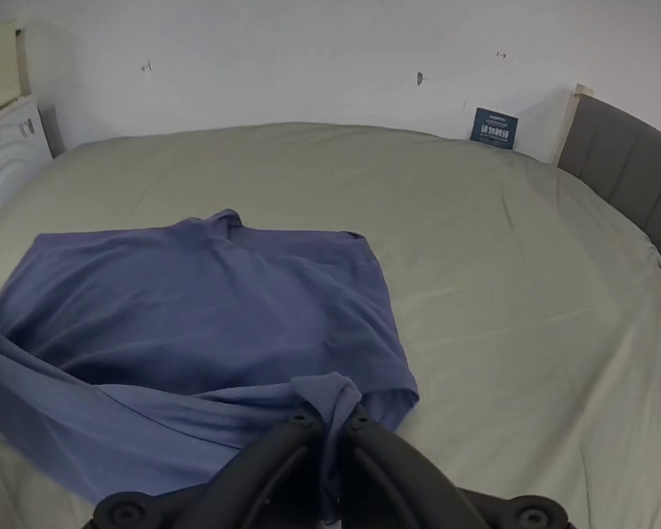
> So how far away from us is pixel [223, 191] in this picture, in meters? Return JSON.
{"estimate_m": 0.463}
> Depth estimate for pixel [327, 134], please. Answer in meters. Return JSON.
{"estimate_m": 0.730}
> Looking at this photo, is pixel [510, 207] or pixel [414, 290] farther from where the picture was taken? Return JSON.
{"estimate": "pixel [510, 207]"}
> Can you see whether pixel [523, 486] or pixel [524, 263] is farther from the camera? Return JSON.
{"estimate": "pixel [524, 263]"}
> How far is pixel [523, 486] from pixel [524, 263], in meters? Return JSON.
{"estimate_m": 0.300}
> If I'm looking through this camera, how far away is pixel [305, 251], in meters? Return JSON.
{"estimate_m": 0.326}
> If I drew a straight line from pixel [414, 290] to pixel [223, 191], how long would it be, in meters? Return JSON.
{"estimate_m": 0.356}
